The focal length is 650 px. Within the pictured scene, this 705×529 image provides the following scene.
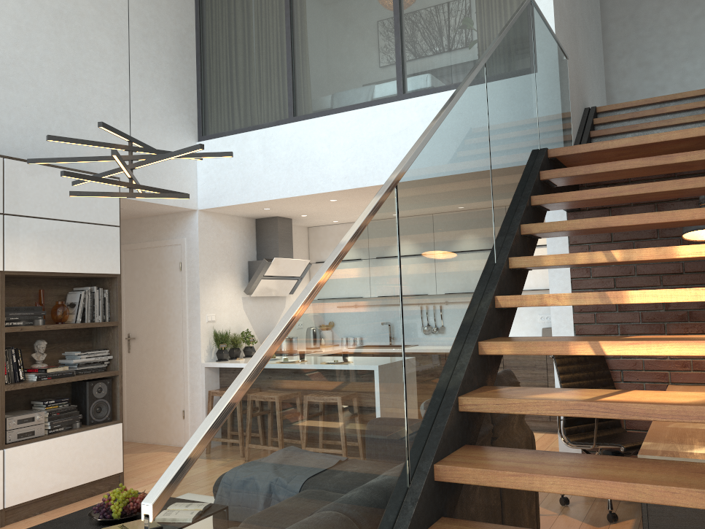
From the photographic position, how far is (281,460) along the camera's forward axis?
1.41 meters

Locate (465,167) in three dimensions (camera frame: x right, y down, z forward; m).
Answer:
(0.46, -0.40, 2.65)

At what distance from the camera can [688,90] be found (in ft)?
26.7

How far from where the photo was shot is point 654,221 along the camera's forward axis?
291 centimetres

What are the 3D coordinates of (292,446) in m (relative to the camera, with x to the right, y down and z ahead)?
(-0.13, 0.41, 1.45)

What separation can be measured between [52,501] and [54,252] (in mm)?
1778

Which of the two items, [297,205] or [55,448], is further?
[297,205]

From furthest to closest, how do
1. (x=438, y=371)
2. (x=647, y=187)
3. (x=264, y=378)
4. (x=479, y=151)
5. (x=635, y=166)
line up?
(x=635, y=166), (x=647, y=187), (x=479, y=151), (x=438, y=371), (x=264, y=378)

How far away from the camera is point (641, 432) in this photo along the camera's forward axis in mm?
4543

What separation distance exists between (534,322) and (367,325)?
231 inches

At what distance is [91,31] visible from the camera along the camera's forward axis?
554 cm

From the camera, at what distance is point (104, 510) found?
10.5ft

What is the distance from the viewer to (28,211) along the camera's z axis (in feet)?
14.9

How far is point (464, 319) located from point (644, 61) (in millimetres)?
7339

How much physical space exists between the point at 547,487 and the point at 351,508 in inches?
23.6

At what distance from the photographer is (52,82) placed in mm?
5168

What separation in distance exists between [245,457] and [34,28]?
195 inches

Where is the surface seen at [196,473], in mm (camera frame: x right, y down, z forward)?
(-284, 380, 1179)

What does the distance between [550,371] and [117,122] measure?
483 centimetres

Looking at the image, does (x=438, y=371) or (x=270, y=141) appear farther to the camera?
(x=270, y=141)

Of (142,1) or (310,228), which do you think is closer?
(142,1)

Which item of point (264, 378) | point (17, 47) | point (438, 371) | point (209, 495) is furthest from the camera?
point (17, 47)

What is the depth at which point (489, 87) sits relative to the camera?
3.04m
